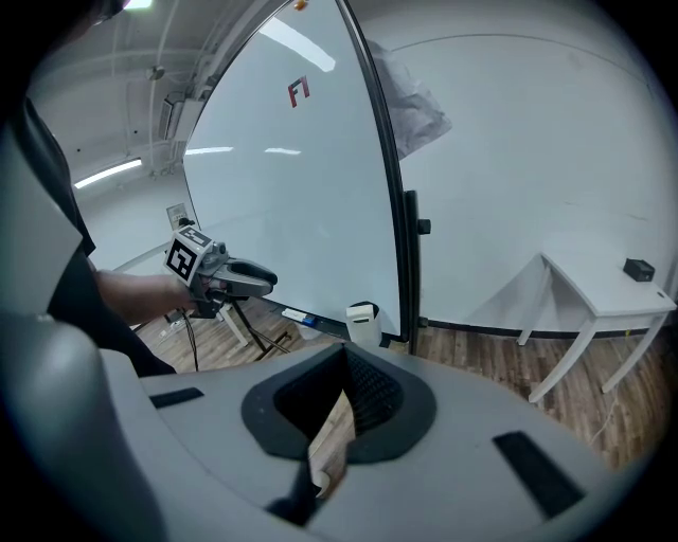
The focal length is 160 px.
(1) From the camera's point of view, is the spot at pixel (339, 344) or the spot at pixel (214, 260) farther away?
(1) the spot at pixel (339, 344)
(2) the spot at pixel (214, 260)
Solution: (2) the spot at pixel (214, 260)
(2) From the camera's point of view, is the spot at pixel (208, 301) or the spot at pixel (282, 325) farther away?
(1) the spot at pixel (282, 325)
(2) the spot at pixel (208, 301)
Solution: (1) the spot at pixel (282, 325)
(3) From the camera's point of view, is the spot at pixel (206, 346) or the spot at pixel (229, 263) farther away?
(1) the spot at pixel (229, 263)
(2) the spot at pixel (206, 346)
Solution: (2) the spot at pixel (206, 346)
(4) What distance separates the spot at pixel (241, 247) from the camera?
(1) 23.1 inches
(2) 50.2 inches
Solution: (1) 23.1 inches
